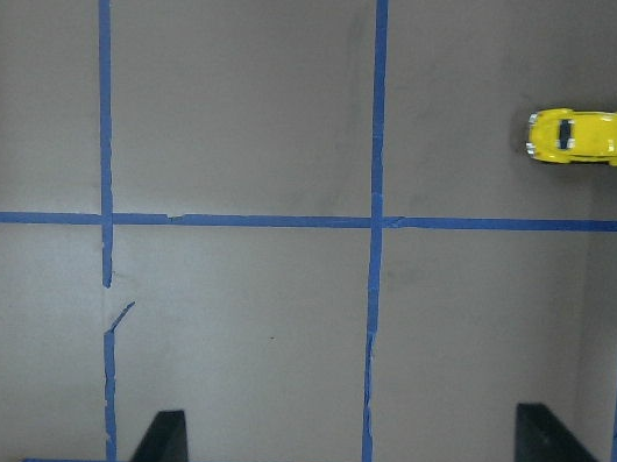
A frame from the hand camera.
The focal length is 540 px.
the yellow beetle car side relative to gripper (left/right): right
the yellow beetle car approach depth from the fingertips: 31.2 centimetres
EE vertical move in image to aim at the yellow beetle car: up
